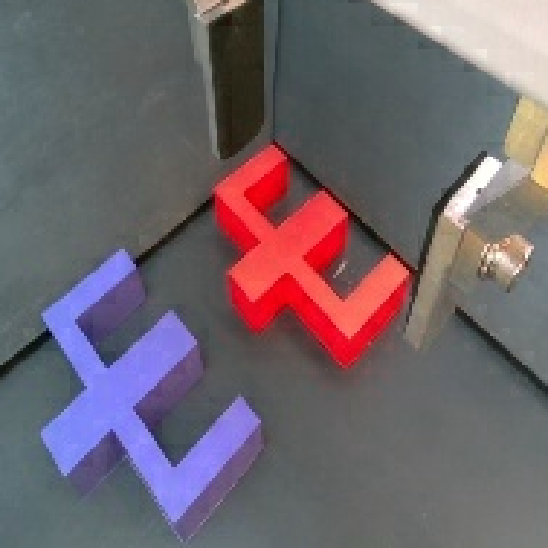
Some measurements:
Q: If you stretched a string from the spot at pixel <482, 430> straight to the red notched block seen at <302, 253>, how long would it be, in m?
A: Close to 0.158 m.
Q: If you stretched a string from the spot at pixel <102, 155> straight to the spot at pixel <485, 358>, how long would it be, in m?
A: Close to 0.316 m.
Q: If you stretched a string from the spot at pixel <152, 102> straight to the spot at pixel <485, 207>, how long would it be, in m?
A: Close to 0.328 m.
